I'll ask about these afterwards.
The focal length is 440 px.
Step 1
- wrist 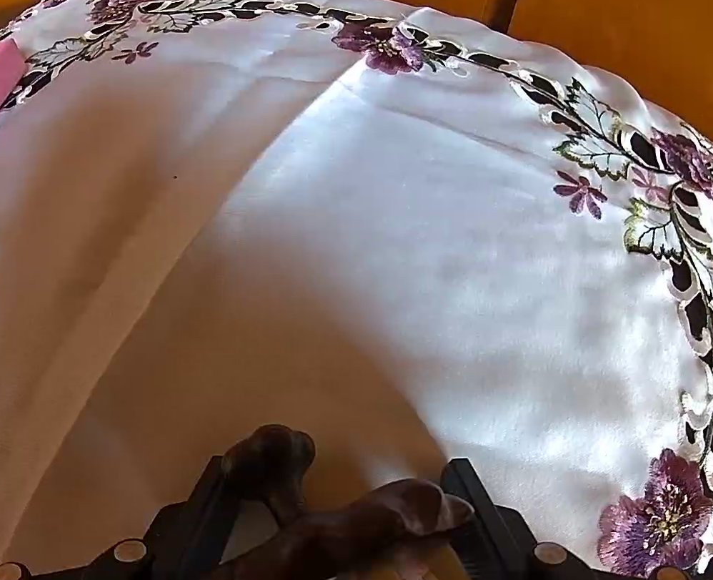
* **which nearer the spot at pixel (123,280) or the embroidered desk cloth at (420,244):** the spot at pixel (123,280)
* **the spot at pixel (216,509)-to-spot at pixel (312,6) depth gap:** 177 mm
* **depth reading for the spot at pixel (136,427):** 114 mm
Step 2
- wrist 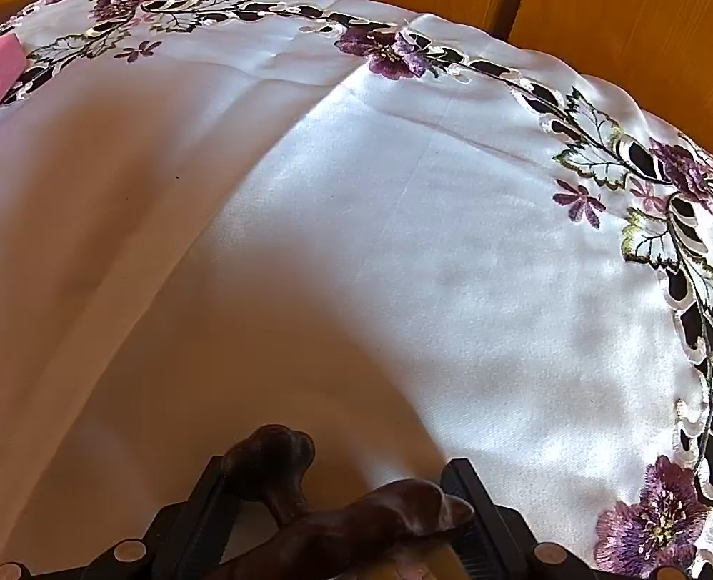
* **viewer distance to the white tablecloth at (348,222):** 163 mm
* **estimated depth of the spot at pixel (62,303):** 129 mm
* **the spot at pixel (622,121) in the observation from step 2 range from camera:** 240 mm
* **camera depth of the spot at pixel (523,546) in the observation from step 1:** 74 mm
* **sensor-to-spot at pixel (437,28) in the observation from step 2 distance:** 268 mm
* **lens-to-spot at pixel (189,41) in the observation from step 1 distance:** 227 mm
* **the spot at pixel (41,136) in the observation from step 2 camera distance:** 174 mm
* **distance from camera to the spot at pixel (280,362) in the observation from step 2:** 131 mm
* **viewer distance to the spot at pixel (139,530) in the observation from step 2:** 97 mm
